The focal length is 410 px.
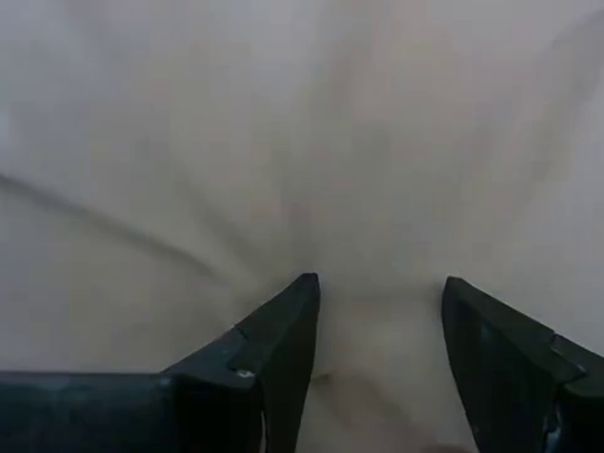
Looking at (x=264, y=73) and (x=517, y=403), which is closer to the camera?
(x=517, y=403)

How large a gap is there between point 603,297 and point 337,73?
0.326 feet

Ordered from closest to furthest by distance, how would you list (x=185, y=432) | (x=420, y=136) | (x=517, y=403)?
(x=185, y=432) → (x=517, y=403) → (x=420, y=136)

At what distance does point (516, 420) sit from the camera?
0.07 metres

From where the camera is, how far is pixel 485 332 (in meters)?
0.08

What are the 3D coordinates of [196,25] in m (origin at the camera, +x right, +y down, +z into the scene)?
(-0.030, -0.058, 0.120)

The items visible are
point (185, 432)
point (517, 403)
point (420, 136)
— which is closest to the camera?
point (185, 432)

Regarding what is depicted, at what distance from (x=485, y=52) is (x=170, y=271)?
4.29 inches

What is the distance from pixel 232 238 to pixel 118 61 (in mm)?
60

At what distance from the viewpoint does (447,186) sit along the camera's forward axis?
113 millimetres

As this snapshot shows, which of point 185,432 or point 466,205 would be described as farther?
point 466,205

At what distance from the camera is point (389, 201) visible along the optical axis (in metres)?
0.11

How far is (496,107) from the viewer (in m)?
0.11

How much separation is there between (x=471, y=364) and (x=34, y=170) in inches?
4.77

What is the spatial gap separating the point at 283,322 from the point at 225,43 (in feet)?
0.28

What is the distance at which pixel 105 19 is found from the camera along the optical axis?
0.12 meters

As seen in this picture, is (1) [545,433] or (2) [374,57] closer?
(1) [545,433]

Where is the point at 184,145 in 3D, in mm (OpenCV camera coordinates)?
(-33, -23, 118)

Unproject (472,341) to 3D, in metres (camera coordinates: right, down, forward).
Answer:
(0.036, 0.024, 0.084)

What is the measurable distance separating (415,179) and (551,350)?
0.197 ft

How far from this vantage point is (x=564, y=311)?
110 millimetres

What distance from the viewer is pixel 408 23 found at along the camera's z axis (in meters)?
0.11

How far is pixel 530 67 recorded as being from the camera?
111 mm
